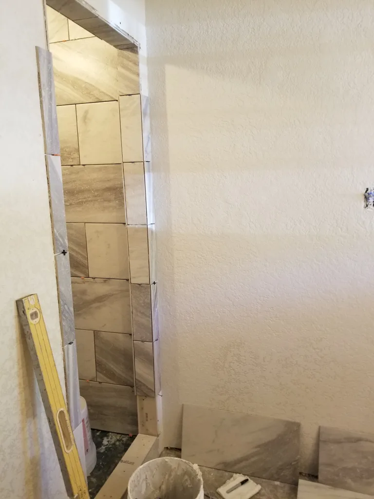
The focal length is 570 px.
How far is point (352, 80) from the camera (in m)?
2.353
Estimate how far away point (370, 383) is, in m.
2.529
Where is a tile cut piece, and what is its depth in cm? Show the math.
Location: (242, 443)
Edges: (182, 429), (297, 456)
Size in pixels = sqrt((297 - 182)^2 + (456 - 429)^2) = 118 px
Real size ≈ 56.0 cm
Depth = focal length * real size / size in pixels = 570 * 56.0 / 118 = 270.5 cm
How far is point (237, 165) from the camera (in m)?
2.536
